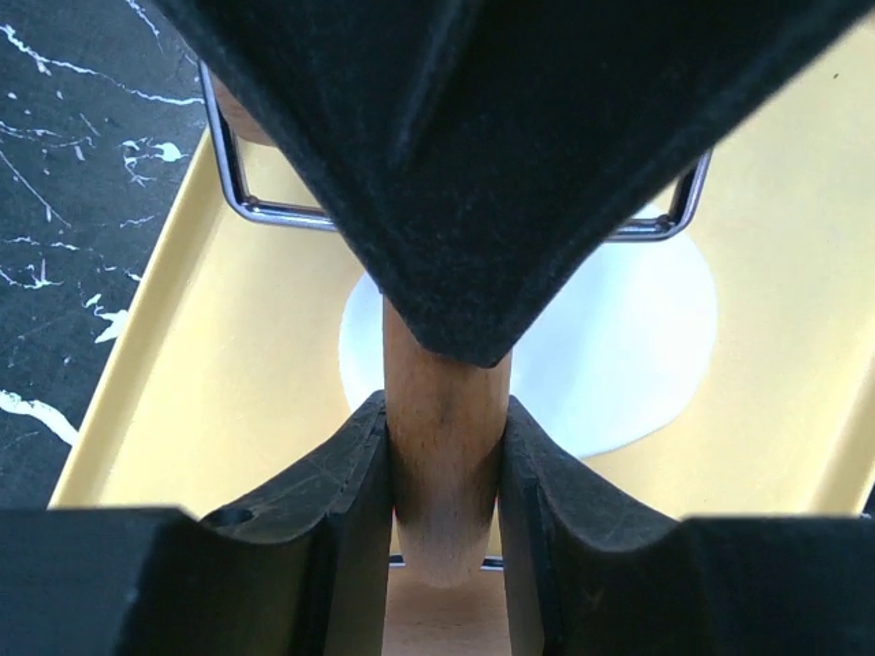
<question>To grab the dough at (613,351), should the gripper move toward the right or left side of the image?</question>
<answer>right</answer>
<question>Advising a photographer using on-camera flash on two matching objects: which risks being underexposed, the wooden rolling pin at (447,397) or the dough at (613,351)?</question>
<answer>the dough</answer>
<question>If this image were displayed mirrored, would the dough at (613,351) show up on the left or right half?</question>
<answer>left</answer>
